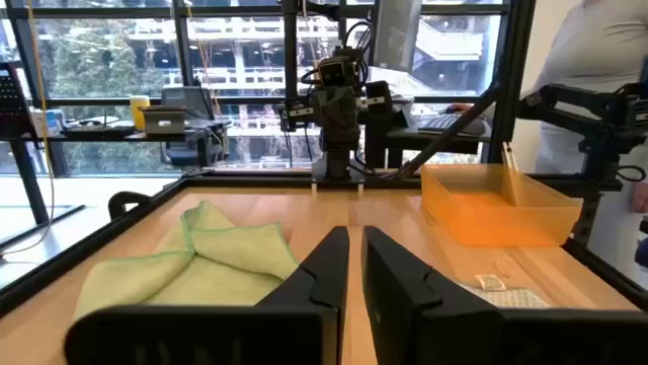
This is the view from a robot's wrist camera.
Query: Is it point (138, 37) or point (173, 108) that's closer to the camera? Tell me briefly.
Result: Point (173, 108).
Query: What is the direct line distance between point (173, 108) and point (25, 172) in meters? Tell me briefly.
Result: They're about 1.5 m apart.
Query: Could you tell me how far apart point (59, 18) and point (177, 48) really are in meters? Tell me briefly.
Result: The distance is about 1.1 m.
Query: which of point (34, 218) and point (59, 18) does the camera see from farther away
Tell me briefly.
Result: The farther one is point (59, 18).
Query: At what distance from the camera does point (4, 171) appear in meters? Tell me briefly.
Result: I'd estimate 3.0 m.
Query: What's the distance between point (34, 218) and point (4, 171) in meters? Tell me briefly.
Result: approx 1.0 m
